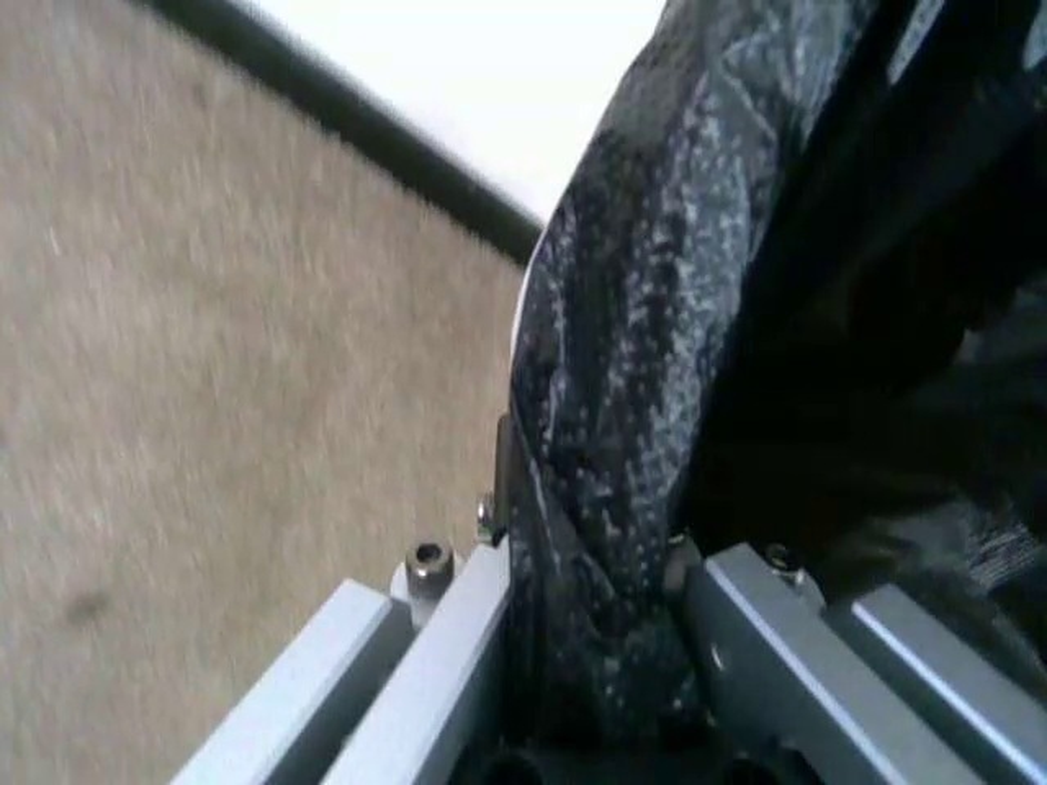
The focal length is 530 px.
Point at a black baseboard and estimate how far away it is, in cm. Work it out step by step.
Position in the image: (282, 66)
Edge pixels: (329, 131), (355, 91)
Span in pixels = √((355 − 329)² + (131 − 91)²) = 48 px
True span ≈ 4.0 cm
Distance = focal length × true span ÷ span in pixels = 530 × 4.0 ÷ 48 = 44.2 cm
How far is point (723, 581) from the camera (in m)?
0.083
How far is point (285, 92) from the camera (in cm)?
42.3
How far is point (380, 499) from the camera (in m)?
0.426
